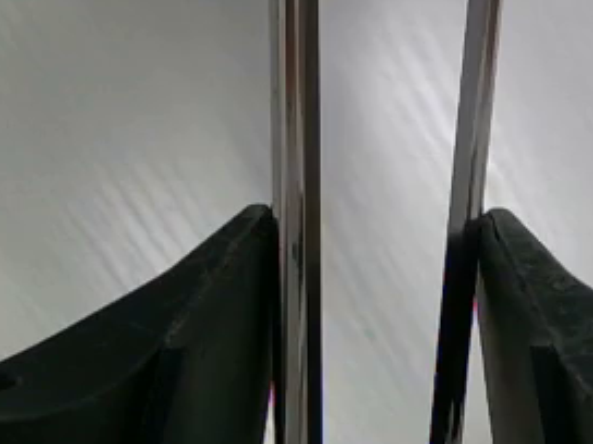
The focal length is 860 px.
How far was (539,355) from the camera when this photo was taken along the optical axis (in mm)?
80

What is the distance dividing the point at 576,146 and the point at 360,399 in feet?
0.32

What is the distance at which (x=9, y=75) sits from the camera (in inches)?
8.02

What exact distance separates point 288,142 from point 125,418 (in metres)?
0.15

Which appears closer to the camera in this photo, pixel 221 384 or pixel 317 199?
pixel 221 384

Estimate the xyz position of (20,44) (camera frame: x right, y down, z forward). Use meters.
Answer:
(-0.062, -0.041, 0.201)

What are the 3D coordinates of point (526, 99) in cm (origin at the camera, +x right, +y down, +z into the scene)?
(6.2, -3.3, 22.4)

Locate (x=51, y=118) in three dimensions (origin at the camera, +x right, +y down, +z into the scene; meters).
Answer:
(-0.057, -0.025, 0.210)

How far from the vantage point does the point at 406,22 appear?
8.30 inches

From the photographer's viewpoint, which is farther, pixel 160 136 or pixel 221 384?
pixel 160 136

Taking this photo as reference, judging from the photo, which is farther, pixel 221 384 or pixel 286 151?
pixel 286 151

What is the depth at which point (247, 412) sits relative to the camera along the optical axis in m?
0.12

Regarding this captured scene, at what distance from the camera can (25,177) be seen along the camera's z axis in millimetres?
215

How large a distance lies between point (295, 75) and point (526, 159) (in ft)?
0.23

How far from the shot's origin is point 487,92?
0.22 m

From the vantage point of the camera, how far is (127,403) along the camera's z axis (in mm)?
74

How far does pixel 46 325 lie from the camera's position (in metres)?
0.23

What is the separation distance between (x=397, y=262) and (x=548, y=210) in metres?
0.05

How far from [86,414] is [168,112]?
6.04 inches

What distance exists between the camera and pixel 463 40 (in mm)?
215

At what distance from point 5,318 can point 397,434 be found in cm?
11.7
